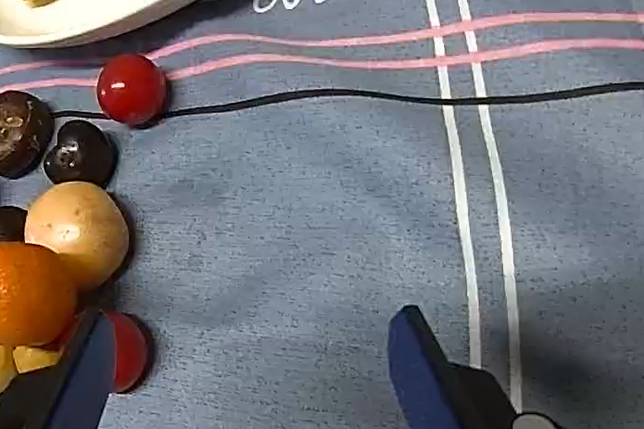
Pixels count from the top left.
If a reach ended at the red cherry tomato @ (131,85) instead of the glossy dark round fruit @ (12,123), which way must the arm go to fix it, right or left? Left
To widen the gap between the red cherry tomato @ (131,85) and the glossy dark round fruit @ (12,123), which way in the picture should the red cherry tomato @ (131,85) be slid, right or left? Right
